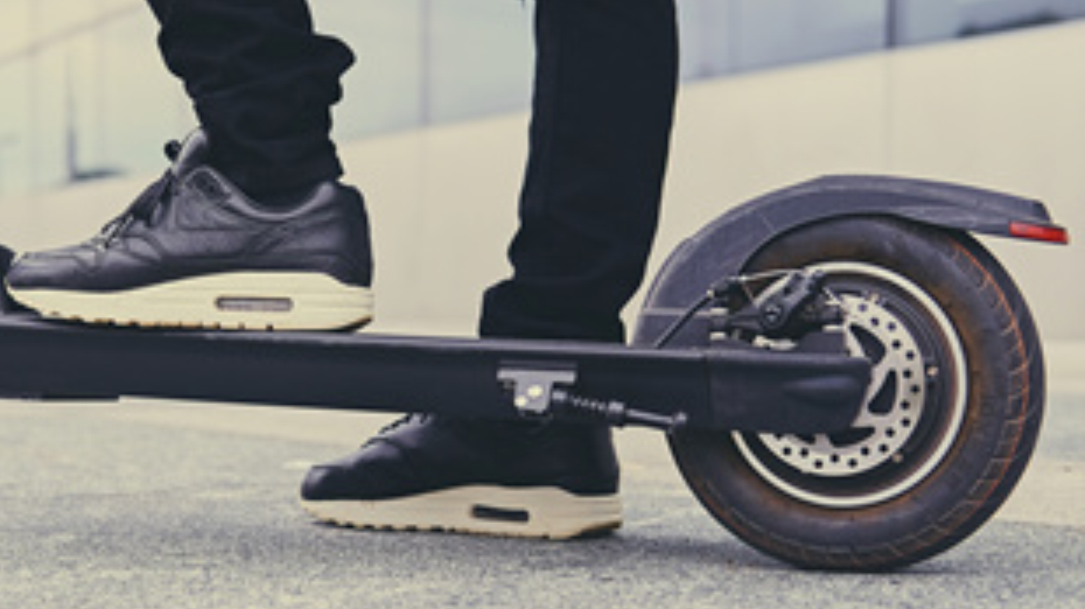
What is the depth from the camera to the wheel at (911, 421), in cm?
149.0
